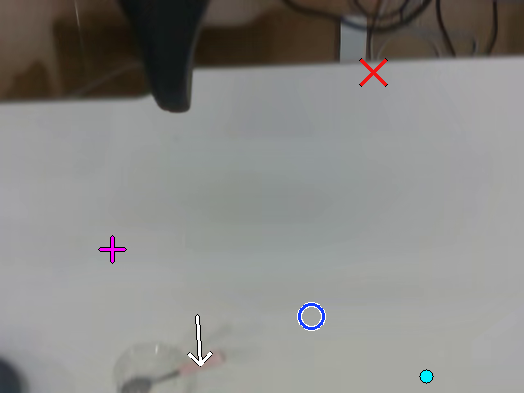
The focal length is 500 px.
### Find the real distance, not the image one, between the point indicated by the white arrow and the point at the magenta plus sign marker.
6.3in

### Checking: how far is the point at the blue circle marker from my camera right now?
20.8in

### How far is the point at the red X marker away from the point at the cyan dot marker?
13.2in

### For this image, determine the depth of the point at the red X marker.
17.4in

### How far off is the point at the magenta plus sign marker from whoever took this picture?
19.9in

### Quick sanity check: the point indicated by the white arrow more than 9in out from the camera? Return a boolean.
true

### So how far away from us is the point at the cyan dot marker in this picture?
21.6in

